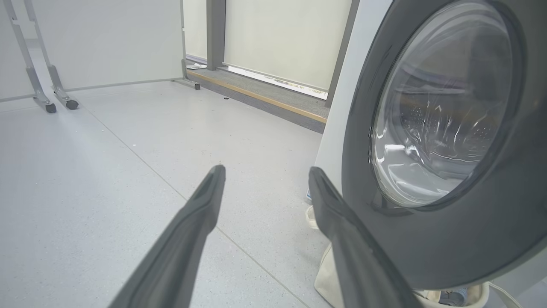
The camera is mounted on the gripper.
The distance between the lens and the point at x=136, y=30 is 1.452 metres.
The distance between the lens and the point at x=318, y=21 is 1.454 metres.
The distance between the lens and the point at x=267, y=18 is 1.684 metres.
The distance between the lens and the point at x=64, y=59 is 1.274 metres.
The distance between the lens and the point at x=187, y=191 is 0.791 metres.
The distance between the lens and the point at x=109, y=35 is 1.361 metres.
